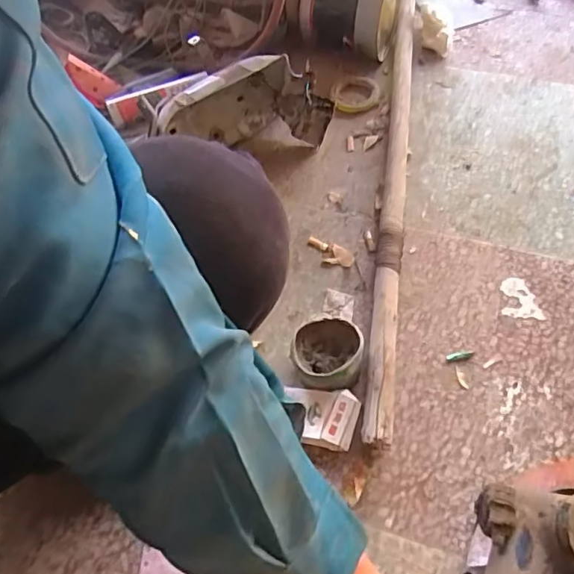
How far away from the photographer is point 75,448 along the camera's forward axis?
26.7cm

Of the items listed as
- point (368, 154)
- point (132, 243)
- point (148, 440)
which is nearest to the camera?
point (132, 243)

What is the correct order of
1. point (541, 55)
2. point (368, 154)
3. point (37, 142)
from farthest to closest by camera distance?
point (541, 55), point (368, 154), point (37, 142)

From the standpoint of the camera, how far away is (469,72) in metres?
0.935

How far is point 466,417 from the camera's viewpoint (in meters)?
0.630

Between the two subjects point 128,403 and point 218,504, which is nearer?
point 128,403

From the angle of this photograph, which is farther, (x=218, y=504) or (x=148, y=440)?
(x=218, y=504)

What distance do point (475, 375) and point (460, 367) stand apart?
2.1cm

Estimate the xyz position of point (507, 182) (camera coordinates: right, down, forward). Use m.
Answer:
(0.363, -0.171, 0.787)

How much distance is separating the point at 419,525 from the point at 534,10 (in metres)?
1.032

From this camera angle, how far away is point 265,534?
30.5cm

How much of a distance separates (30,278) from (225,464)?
143mm

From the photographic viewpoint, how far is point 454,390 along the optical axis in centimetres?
64.6

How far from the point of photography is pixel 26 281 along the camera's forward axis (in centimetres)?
20.0

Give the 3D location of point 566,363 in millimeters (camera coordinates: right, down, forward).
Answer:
(361, 99, 640)

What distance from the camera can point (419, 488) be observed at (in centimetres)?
60.2

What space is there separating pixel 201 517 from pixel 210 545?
1.9 centimetres

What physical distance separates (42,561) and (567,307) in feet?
2.276

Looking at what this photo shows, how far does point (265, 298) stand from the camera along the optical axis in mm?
337

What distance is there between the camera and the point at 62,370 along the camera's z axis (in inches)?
9.05

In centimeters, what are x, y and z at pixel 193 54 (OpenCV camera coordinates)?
(-19.1, -48.2, 102.8)

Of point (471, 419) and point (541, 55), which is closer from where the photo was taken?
point (471, 419)

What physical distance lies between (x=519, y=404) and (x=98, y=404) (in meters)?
0.536
